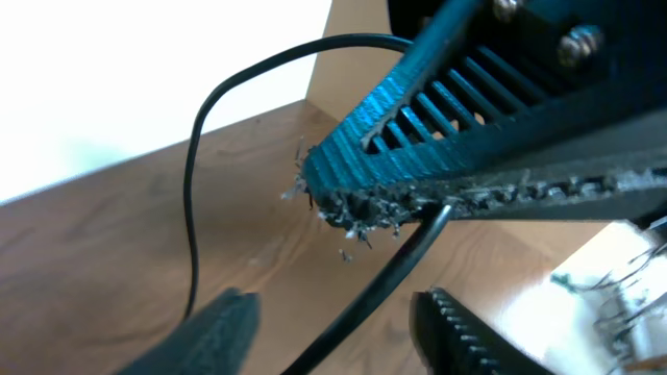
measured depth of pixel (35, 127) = 45.5 cm
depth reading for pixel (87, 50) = 45.2 cm
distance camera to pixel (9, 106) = 41.8 cm
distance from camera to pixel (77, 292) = 42.1 cm
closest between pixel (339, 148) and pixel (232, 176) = pixel (339, 148)
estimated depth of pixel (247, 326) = 9.6 cm
